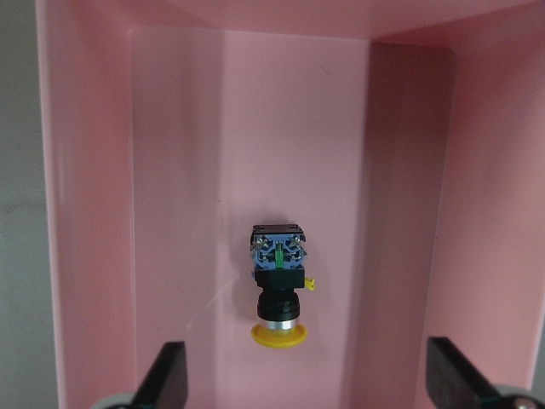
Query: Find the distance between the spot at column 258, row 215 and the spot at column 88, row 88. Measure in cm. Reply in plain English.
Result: Roughly 13.1 centimetres.
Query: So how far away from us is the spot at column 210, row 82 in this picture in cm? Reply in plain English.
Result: 25.7 centimetres or so.
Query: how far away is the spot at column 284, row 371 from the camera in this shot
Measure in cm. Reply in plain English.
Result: That's 29.9 centimetres.
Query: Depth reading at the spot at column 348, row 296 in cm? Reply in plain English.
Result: Somewhere near 29.3 centimetres.
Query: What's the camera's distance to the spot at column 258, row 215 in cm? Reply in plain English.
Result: Close to 27.6 centimetres.
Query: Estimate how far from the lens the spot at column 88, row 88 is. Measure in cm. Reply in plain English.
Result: It's roughly 19.7 centimetres from the lens.
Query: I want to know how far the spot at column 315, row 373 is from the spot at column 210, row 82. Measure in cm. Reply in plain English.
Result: Straight line: 22.5 centimetres.
